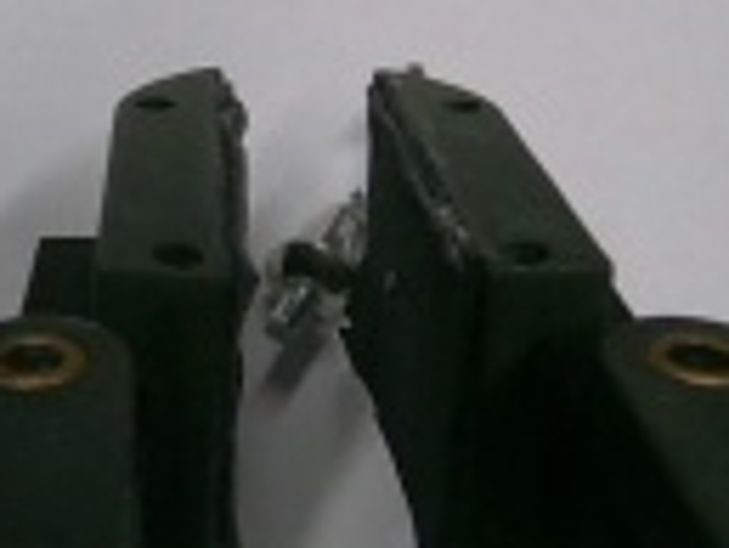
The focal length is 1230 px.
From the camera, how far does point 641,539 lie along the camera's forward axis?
0.220ft

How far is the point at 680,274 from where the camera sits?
0.433 feet

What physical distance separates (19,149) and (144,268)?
4.8cm

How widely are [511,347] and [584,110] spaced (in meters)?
0.066

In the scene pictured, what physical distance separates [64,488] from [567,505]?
0.035m

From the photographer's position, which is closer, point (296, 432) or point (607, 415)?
point (607, 415)

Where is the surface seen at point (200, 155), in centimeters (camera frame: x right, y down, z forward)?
(-1.2, -0.8, 8.5)

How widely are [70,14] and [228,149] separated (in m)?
0.043

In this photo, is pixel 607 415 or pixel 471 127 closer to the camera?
pixel 607 415

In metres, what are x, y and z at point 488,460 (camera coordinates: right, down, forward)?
(0.008, 0.012, 0.080)

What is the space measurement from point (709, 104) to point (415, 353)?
7.2cm

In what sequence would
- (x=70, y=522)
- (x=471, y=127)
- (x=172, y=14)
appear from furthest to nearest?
(x=172, y=14), (x=471, y=127), (x=70, y=522)

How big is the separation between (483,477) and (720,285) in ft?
0.200

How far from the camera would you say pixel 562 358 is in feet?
0.257

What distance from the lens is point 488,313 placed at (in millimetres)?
77

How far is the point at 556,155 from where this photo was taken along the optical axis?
0.134 metres

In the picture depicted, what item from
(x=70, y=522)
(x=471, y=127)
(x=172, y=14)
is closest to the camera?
(x=70, y=522)

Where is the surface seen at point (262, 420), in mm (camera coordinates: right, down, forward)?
(-9, 13, 111)

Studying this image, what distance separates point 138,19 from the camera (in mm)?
125

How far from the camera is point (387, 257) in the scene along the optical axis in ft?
0.309

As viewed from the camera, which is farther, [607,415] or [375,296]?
[375,296]

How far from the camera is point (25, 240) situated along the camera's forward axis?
111 mm

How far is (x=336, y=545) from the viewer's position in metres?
0.108
